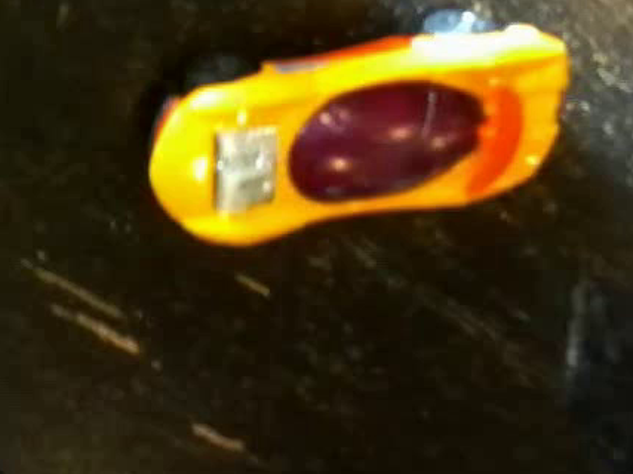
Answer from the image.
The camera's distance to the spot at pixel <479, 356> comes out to 0.25 metres.
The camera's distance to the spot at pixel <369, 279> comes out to 0.22 metres.
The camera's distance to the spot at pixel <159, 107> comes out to 0.18 metres.
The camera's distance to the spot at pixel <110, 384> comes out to 0.21 metres.
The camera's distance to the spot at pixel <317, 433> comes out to 0.24 metres.
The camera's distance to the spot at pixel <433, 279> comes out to 0.23 metres.
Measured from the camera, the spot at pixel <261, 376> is 0.22 metres away.
